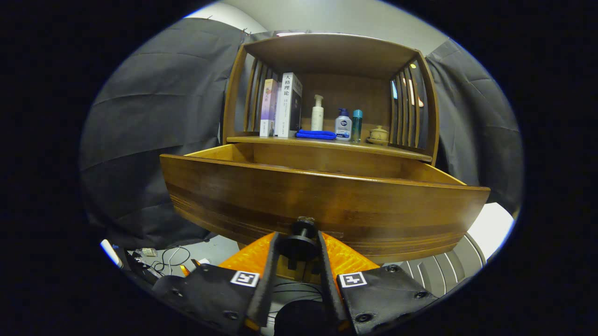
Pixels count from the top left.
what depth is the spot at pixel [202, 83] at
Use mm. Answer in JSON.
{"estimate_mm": 666}
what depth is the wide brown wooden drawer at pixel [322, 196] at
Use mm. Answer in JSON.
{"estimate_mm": 144}
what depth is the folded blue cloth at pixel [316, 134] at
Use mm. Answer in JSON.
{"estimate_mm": 500}
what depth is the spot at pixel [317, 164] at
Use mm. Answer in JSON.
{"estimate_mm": 458}
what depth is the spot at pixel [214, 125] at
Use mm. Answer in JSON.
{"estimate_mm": 789}
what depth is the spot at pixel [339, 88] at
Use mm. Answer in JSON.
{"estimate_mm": 575}
